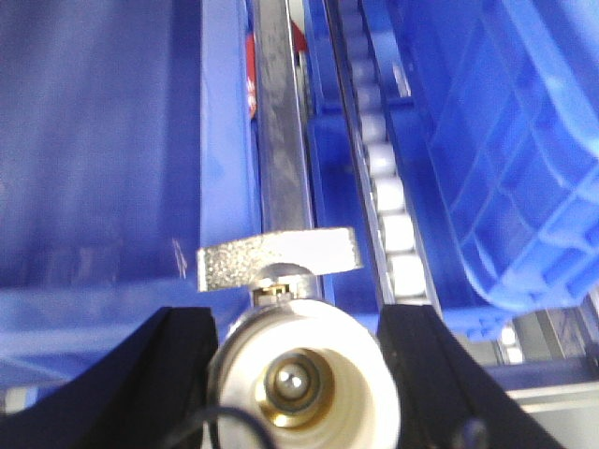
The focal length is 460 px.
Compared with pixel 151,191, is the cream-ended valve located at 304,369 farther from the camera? nope
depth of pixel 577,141 7.3 inches
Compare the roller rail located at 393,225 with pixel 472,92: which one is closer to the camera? pixel 472,92
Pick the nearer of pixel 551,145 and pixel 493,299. pixel 551,145
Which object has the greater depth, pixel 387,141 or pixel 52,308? pixel 387,141
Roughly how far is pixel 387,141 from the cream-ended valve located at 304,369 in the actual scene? 13.7 inches
